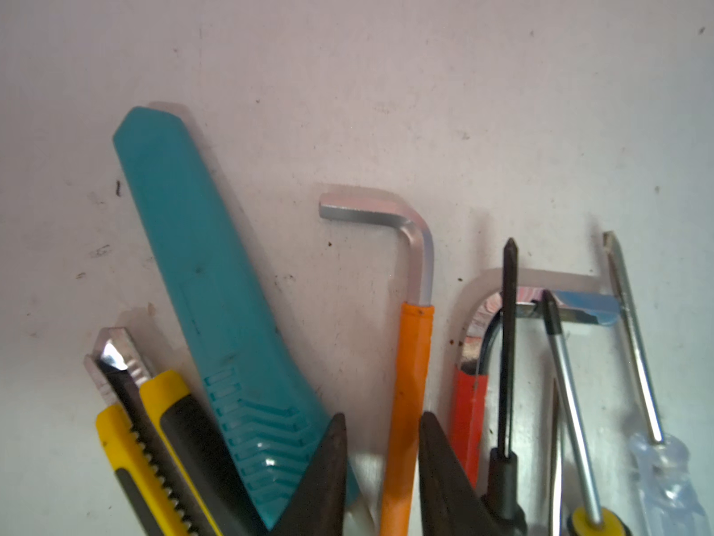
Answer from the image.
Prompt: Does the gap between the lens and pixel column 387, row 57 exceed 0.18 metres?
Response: No

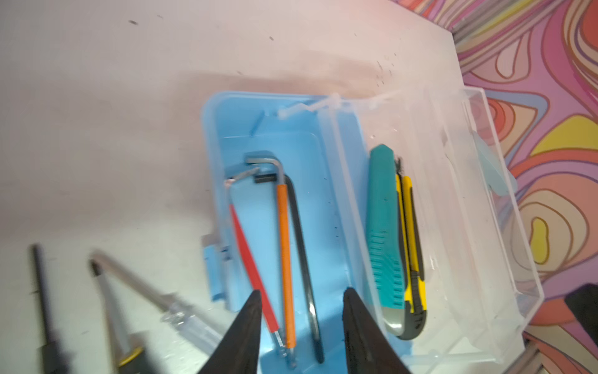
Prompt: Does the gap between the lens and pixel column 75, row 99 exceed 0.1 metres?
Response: Yes

